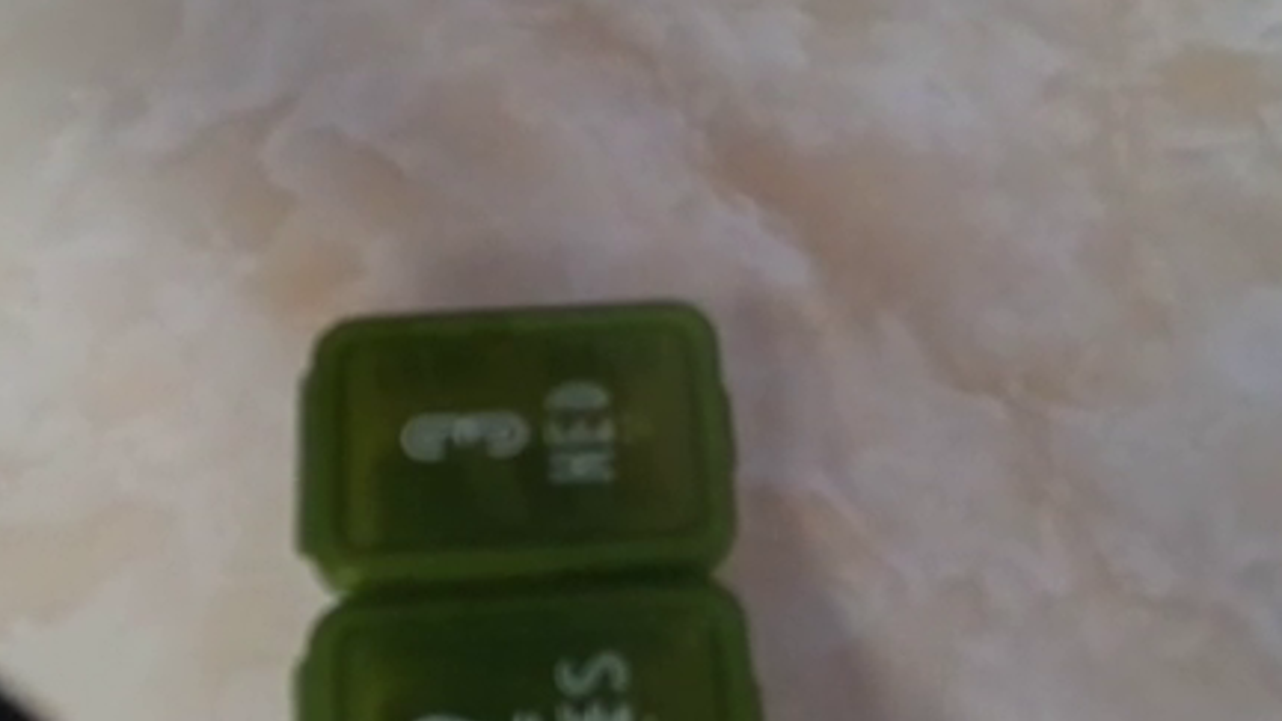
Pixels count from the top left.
the green pill organizer at <485, 446> observed depth = 14.1 cm.
length estimate for the green pill organizer at <485, 446> = 4.0 cm.
